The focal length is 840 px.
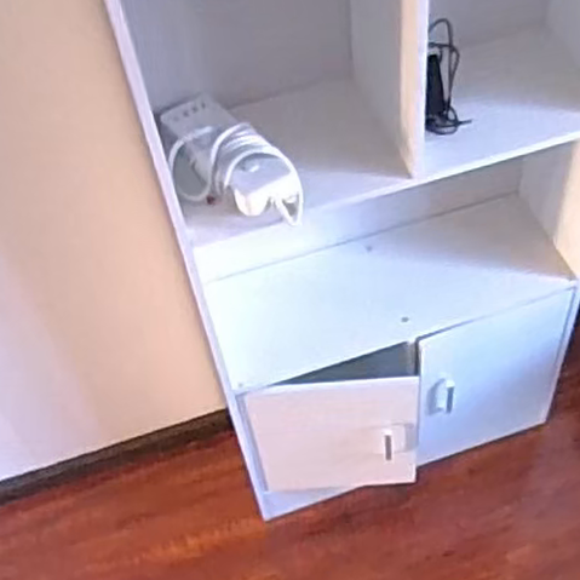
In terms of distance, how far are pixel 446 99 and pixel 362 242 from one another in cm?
36.7

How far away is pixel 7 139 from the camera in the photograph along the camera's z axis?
126.4 cm

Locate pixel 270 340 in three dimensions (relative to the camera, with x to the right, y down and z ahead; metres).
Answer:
(-0.029, 0.084, 1.368)

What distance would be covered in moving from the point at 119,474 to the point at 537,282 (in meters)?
0.874

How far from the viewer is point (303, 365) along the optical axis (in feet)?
4.452

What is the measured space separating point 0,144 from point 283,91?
0.427 metres

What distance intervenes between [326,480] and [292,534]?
16.8 centimetres

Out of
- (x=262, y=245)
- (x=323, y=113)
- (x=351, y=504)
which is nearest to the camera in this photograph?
(x=323, y=113)

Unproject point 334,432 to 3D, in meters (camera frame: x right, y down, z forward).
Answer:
(0.078, 0.244, 1.422)

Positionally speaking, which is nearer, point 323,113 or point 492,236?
point 323,113

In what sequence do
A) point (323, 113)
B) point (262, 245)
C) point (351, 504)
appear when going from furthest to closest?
point (351, 504) > point (262, 245) > point (323, 113)

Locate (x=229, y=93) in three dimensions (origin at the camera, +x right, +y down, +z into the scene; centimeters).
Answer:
(-7.7, -25.6, 112.7)

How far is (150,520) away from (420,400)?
59.0 centimetres

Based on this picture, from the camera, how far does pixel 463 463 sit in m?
1.638

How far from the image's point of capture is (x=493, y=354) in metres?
1.399

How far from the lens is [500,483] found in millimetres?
1623

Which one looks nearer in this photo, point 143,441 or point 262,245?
point 262,245

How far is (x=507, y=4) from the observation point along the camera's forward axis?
1.186 metres

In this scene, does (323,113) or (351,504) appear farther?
(351,504)

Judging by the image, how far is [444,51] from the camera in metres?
1.092

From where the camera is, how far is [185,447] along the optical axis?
64.73 inches

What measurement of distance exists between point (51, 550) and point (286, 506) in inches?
17.95

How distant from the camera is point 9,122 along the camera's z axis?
1.248m
